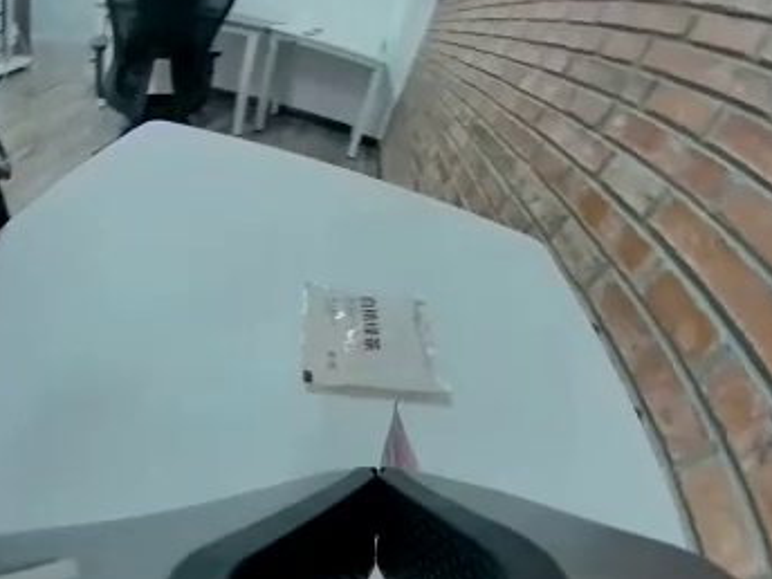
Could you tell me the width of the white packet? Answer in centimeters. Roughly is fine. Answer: about 9 cm
